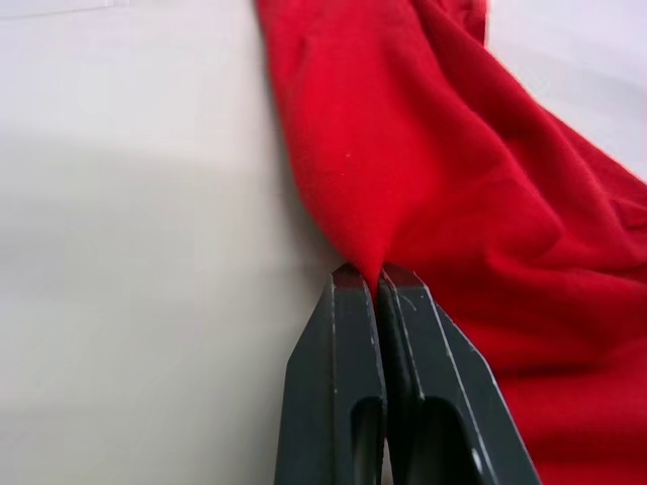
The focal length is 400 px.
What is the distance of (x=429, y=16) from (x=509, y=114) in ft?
0.192

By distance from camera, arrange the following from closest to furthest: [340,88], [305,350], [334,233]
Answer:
[305,350], [334,233], [340,88]

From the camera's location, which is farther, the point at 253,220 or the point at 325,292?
the point at 253,220

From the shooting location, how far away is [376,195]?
101mm

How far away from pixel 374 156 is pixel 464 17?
0.137 meters

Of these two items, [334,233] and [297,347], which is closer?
[297,347]

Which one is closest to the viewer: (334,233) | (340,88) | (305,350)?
(305,350)

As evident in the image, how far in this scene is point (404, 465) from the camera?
0.212ft

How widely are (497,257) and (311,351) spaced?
58mm

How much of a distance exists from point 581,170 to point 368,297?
10.1 cm

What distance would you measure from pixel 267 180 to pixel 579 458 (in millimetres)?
105

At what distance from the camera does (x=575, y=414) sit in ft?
0.286

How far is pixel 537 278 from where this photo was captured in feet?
0.320

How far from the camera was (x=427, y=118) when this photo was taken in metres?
0.133

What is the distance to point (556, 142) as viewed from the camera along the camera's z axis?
5.30 inches

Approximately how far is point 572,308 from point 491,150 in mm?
53

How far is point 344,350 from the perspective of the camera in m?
0.062

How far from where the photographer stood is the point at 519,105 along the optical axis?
14.4cm

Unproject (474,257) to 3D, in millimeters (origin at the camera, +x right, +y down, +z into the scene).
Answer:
(37, 4, 96)

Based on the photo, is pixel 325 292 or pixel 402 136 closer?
pixel 325 292

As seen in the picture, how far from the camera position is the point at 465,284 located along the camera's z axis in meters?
0.097

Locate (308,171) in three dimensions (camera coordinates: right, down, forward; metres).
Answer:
(-0.004, -0.018, 0.104)

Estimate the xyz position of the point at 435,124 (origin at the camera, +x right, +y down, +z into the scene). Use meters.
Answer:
(0.037, -0.038, 0.131)
